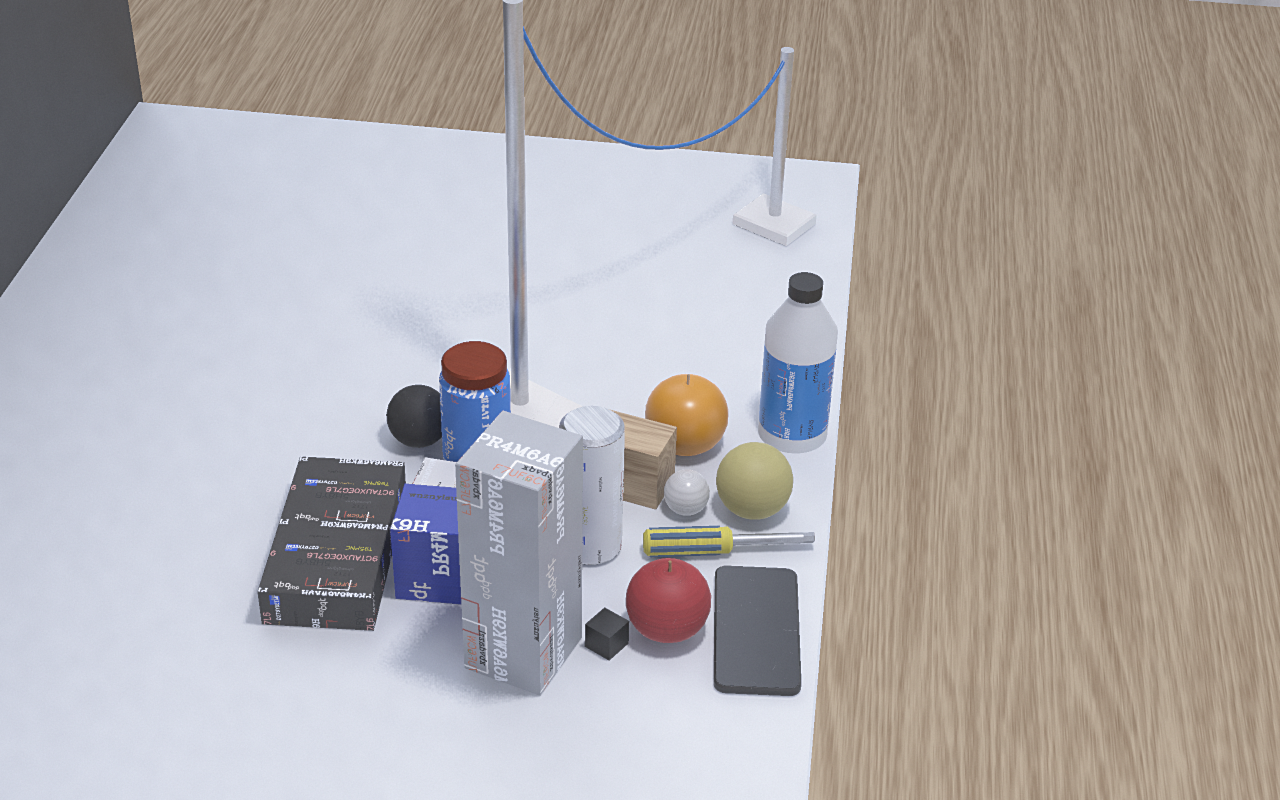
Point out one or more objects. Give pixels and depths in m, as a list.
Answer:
- bottle (798, 369): 1.681 m
- box (520, 550): 1.408 m

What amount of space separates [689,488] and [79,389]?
59.0 centimetres

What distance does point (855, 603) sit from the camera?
112.22 inches

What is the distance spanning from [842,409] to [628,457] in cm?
161.7

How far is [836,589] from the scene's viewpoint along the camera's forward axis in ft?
9.428

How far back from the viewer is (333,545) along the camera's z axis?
1.569 meters

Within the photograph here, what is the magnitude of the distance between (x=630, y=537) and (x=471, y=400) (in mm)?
179

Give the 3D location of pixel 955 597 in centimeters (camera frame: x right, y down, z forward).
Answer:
(47.1, 29.5, 286.6)

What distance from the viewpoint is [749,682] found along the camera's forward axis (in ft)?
4.911

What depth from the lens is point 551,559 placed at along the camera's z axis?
1429mm

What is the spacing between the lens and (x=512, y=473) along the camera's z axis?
1.379 metres

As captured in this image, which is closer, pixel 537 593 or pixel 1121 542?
pixel 537 593

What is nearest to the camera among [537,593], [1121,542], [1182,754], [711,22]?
[537,593]

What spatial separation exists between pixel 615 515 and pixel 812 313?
0.253 m

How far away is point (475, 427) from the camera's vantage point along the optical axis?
5.443ft

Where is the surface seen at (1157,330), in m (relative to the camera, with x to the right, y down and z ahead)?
(0.925, -0.124, 3.433)

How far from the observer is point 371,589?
1.528 m

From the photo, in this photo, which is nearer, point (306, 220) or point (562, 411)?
point (562, 411)
